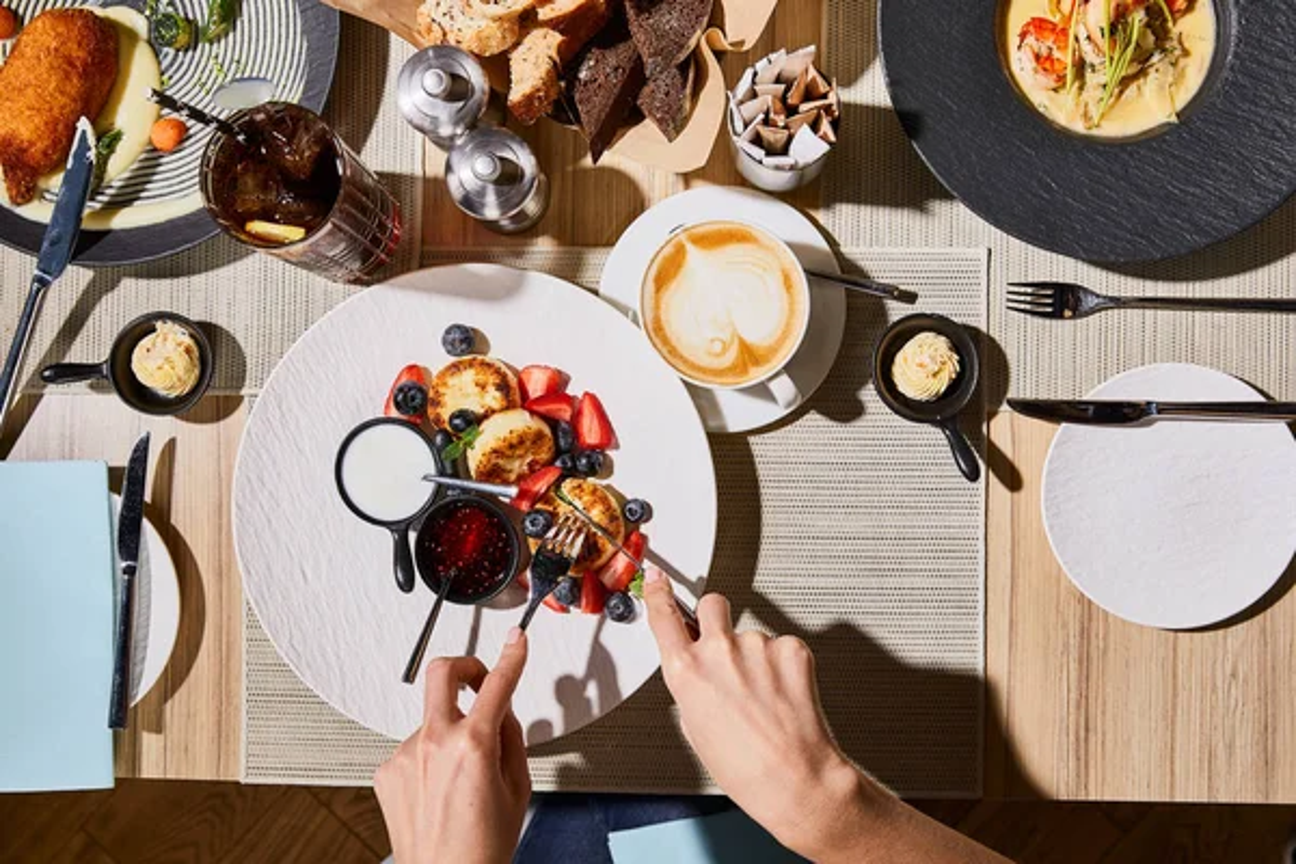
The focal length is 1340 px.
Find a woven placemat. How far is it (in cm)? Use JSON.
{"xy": [783, 567], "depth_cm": 81.7}
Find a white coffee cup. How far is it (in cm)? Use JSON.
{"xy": [726, 307], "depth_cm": 76.7}
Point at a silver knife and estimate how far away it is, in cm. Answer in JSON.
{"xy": [128, 575], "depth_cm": 81.0}
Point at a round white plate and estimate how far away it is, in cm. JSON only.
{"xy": [351, 558], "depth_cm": 79.6}
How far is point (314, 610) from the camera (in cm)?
79.0
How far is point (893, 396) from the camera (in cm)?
78.9
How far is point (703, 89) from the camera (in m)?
0.758
